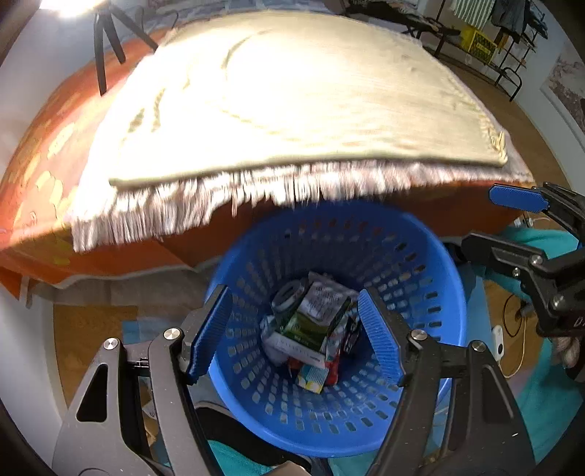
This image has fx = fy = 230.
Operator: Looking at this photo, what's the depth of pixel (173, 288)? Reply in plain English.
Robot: The depth of pixel (173, 288) is 41.1 cm.
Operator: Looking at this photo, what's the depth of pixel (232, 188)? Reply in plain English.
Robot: The depth of pixel (232, 188) is 14.4 cm.
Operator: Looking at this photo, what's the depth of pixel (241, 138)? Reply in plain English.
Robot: The depth of pixel (241, 138) is 15.8 cm.
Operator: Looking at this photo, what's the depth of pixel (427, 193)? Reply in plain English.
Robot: The depth of pixel (427, 193) is 18.7 cm.
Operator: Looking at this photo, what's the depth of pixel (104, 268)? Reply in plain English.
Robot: The depth of pixel (104, 268) is 23.4 cm.
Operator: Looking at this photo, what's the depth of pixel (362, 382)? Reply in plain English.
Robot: The depth of pixel (362, 382) is 26.2 cm.
